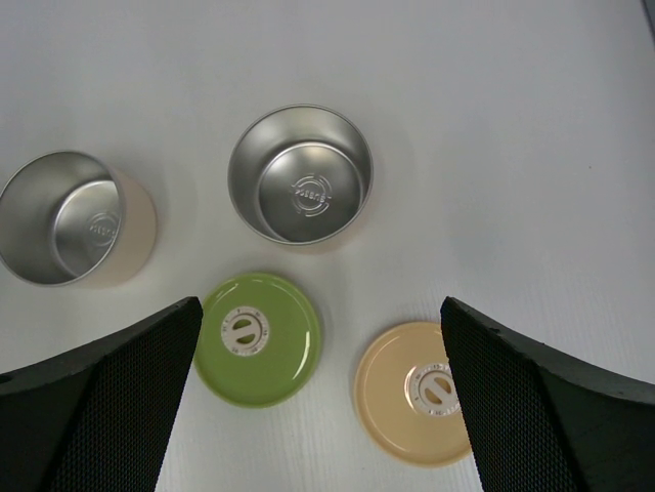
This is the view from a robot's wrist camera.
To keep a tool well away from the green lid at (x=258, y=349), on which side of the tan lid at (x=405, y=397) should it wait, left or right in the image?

Right.

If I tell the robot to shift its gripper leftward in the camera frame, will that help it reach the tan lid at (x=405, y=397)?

No.

